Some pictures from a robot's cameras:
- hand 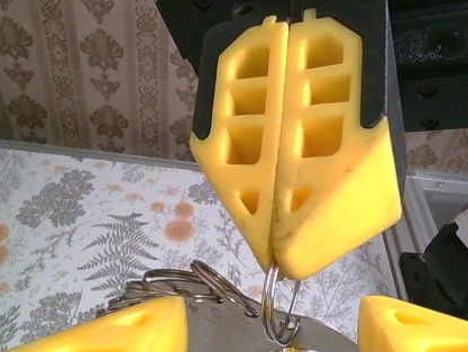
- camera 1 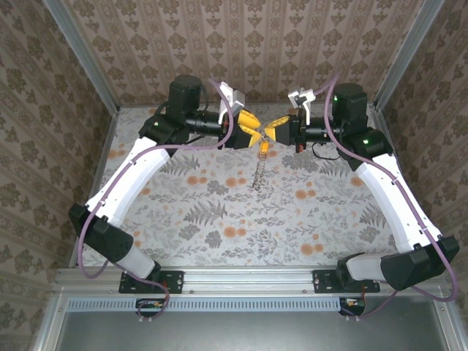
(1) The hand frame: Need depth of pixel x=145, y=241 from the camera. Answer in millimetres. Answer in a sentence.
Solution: The distance from the camera to pixel x=145, y=241 is 618 millimetres.
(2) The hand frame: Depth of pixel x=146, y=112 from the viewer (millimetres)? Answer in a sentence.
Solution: Seen from the camera, pixel x=146, y=112 lies at a depth of 765 millimetres.
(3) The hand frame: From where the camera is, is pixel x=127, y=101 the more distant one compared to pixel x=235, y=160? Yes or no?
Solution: yes
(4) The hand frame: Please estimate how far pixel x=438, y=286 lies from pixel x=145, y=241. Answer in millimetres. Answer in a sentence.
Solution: distance from pixel x=438, y=286 to pixel x=145, y=241 is roughly 382 millimetres
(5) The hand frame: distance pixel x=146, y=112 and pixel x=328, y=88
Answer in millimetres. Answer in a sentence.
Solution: A string stretched from pixel x=146, y=112 to pixel x=328, y=88 would measure 688 millimetres.
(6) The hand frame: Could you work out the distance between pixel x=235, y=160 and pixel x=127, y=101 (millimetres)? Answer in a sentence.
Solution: Pixel x=235, y=160 and pixel x=127, y=101 sit about 674 millimetres from each other.
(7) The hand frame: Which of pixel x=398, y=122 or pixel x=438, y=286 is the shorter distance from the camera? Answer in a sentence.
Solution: Comparing pixel x=398, y=122 and pixel x=438, y=286, the smaller distance from the camera belongs to pixel x=398, y=122.
